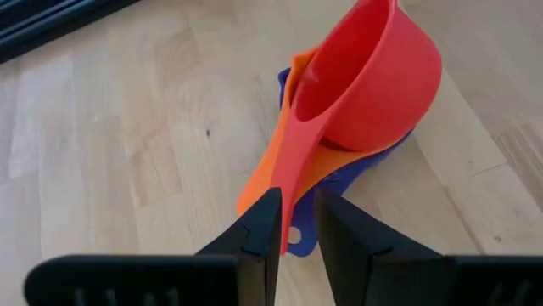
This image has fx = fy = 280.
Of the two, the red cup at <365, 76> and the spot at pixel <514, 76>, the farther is the spot at pixel <514, 76>.
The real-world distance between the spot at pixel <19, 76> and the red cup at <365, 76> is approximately 15.2 inches.
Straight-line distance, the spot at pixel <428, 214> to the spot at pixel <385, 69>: 4.8 inches.
